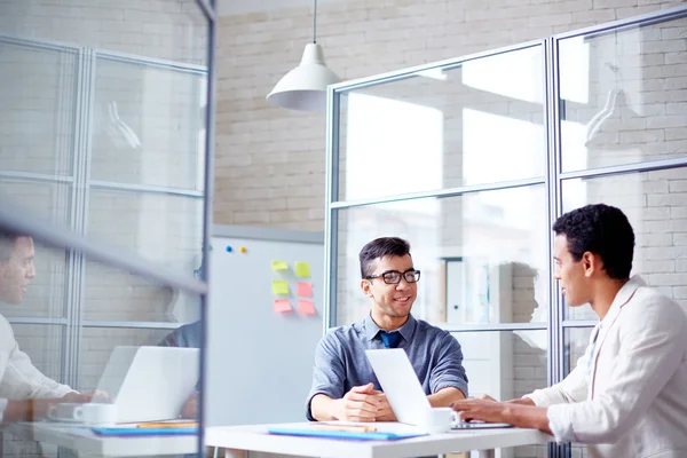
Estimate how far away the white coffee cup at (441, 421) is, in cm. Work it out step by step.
Endpoints: (425, 419), (460, 421)
Physical size ≈ 8.4 cm
Size in the image = √((460 - 425)² + (421 - 419)²) = 35 px
Focal length ≈ 870 px
Distance = focal length · physical size / size in the image = 870 · 8.4 / 35 = 208.8 cm
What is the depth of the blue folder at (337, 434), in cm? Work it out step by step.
Endpoints: (266, 431), (425, 435)
Physical size ≈ 36.3 cm
Size in the image = √((425 - 266)² + (435 - 431)²) = 159 px
Distance = focal length · physical size / size in the image = 870 · 36.3 / 159 = 198.6 cm
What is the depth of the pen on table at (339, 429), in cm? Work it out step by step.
Endpoints: (309, 426), (377, 429)
Physical size ≈ 16.4 cm
Size in the image = √((377 - 309)² + (429 - 426)²) = 68 px
Distance = focal length · physical size / size in the image = 870 · 16.4 / 68 = 209.8 cm
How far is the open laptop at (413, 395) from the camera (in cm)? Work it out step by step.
Endpoints: (365, 351), (510, 426)
Physical size ≈ 41.0 cm
Size in the image = √((510 - 365)² + (426 - 351)²) = 163 px
Distance = focal length · physical size / size in the image = 870 · 41.0 / 163 = 218.8 cm
